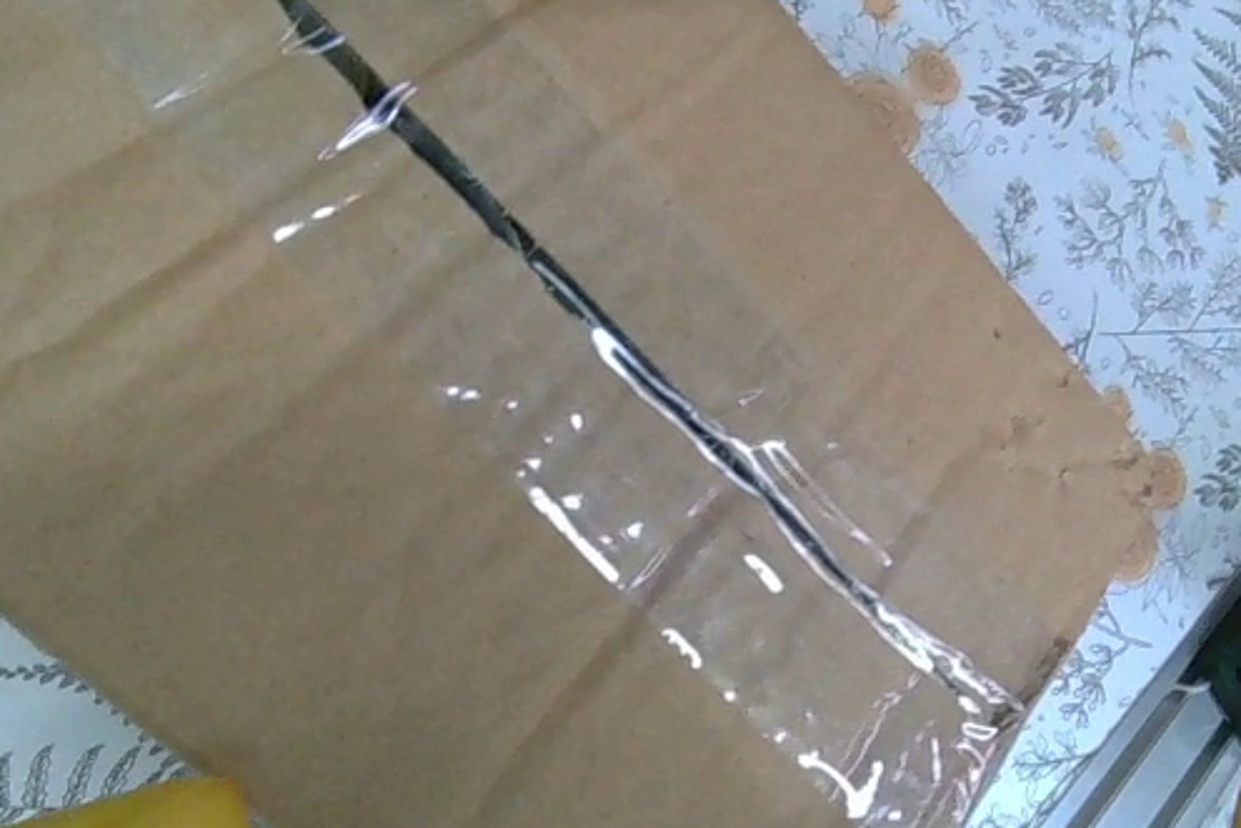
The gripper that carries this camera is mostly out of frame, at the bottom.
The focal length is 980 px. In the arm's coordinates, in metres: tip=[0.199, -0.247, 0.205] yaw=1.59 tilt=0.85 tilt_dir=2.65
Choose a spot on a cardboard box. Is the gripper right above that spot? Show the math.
Cardboard box: pixel (521, 619)
Spot straight below the gripper: (619, 798)
Offset right in the image ~ -0.014 m
Offset up in the image ~ 0.021 m
Image right, in the arm's axes = (cos(yaw), sin(yaw)) = (cos(1.59), sin(1.59)) = (-0.019, 1.000)
Image up, in the arm's axes = (-sin(yaw), cos(yaw)) = (-1.000, -0.019)
Move = offset right * image right + offset up * image up = -0.014 * (-0.019, 1.000) + 0.021 * (-1.000, -0.019) = (-0.021, -0.014) m
Goal = tip + move = (0.199, -0.247) + (-0.021, -0.014) = (0.178, -0.261) m
Length of the move = sqrt((-0.021)**2 + (-0.014)**2) = 0.025 m
Lined up (within 0.02 m)? 0.025 >= 0.02, so no
